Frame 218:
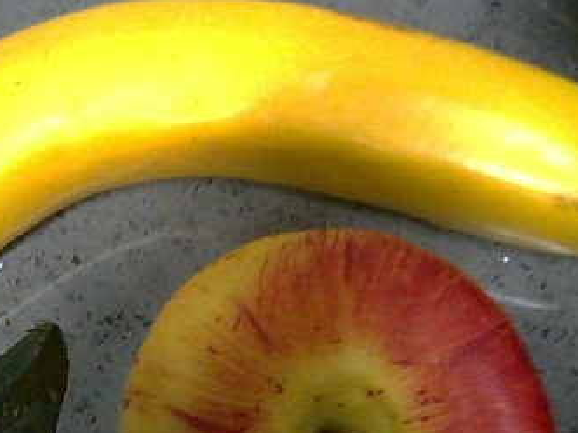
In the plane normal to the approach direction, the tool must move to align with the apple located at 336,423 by 0.2cm to the left and 0.2cm down.
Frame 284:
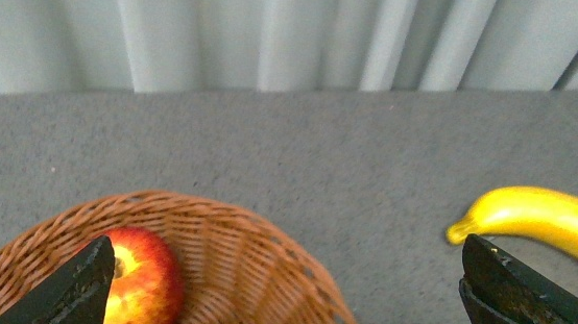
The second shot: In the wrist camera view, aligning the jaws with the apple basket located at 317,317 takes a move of 3.2cm to the right and 12.1cm down.
